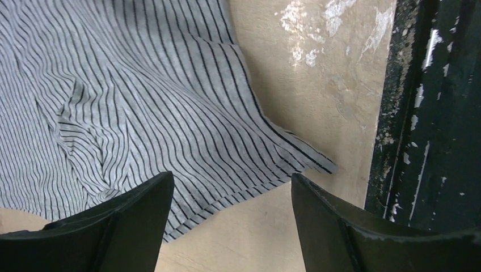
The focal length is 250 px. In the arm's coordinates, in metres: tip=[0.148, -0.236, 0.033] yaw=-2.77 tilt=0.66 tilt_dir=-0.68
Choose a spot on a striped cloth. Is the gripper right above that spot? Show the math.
Striped cloth: at (129, 105)
Where the gripper would land: (244, 164)
Error right in the image: about -0.089 m
Error up in the image: about 0.037 m
Image right, in the arm's axes = (cos(yaw), sin(yaw)) = (cos(-2.77), sin(-2.77)) = (-0.932, -0.363)
Image up, in the arm's axes = (-sin(yaw), cos(yaw)) = (0.363, -0.932)
Move = error right * image right + error up * image up = -0.089 * (-0.932, -0.363) + 0.037 * (0.363, -0.932) = (0.096, -0.002) m
Target = tip + move = (0.148, -0.236) + (0.096, -0.002) = (0.244, -0.238) m
Distance to move = sqrt(0.096^2 + (-0.002)^2) = 0.096 m
Lined up (within 0.02 m)? 0.096 >= 0.02, so no
